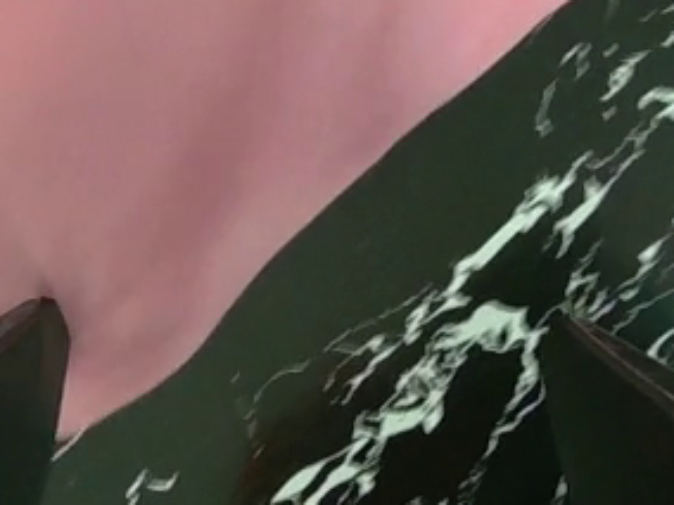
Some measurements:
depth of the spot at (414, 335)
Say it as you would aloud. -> two hundred forty-six millimetres
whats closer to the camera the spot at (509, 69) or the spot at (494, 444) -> the spot at (509, 69)
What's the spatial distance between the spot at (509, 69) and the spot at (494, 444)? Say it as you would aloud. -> one hundred twenty-three millimetres
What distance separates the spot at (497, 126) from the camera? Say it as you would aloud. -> two hundred twenty-five millimetres
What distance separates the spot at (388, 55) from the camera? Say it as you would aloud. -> one hundred sixty-two millimetres
